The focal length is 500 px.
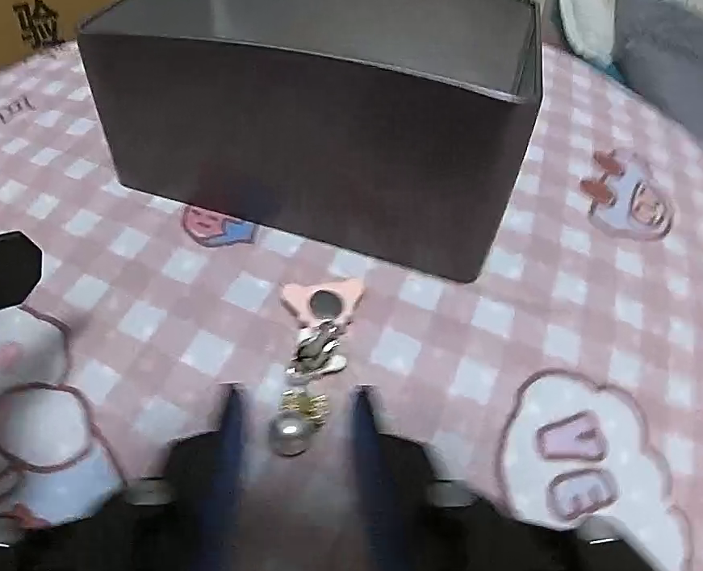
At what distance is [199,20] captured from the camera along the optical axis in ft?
0.575

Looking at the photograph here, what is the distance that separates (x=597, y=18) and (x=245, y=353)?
3.904 feet

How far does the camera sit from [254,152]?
144 mm

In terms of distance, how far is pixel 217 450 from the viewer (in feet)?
0.290

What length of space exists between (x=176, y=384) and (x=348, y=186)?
0.243 ft

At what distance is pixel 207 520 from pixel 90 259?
0.373 ft

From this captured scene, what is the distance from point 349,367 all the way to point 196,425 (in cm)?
4.4

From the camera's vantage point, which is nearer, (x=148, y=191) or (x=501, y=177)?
(x=501, y=177)

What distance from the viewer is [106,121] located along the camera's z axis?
0.152 m

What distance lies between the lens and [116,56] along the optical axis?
5.06 inches

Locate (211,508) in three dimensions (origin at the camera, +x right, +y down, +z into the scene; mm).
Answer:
(-22, 37, 75)

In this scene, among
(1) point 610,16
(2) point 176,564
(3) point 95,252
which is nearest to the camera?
(2) point 176,564

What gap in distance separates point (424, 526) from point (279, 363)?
2.75 inches

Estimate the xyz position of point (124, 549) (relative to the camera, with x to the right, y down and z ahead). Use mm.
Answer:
(-32, 39, 61)

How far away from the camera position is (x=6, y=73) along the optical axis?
235 millimetres

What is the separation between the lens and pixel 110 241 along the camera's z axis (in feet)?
0.518

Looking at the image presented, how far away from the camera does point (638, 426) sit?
5.11 inches

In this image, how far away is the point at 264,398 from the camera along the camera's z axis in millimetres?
129

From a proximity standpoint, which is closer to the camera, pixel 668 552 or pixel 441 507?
pixel 441 507

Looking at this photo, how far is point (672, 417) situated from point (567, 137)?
0.461 feet

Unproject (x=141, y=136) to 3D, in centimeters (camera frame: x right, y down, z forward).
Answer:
(-7.0, -5.1, 15.3)

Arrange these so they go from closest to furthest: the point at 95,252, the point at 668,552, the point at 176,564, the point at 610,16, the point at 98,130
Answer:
the point at 176,564, the point at 668,552, the point at 95,252, the point at 98,130, the point at 610,16

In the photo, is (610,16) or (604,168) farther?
(610,16)
